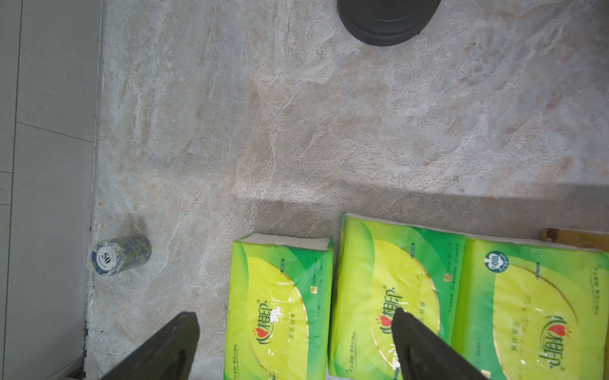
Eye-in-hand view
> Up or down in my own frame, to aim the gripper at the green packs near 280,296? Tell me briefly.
You'd move down.
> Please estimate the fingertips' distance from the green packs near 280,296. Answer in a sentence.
The green packs near 280,296 are located 9.5 cm from the end effector's fingertips.
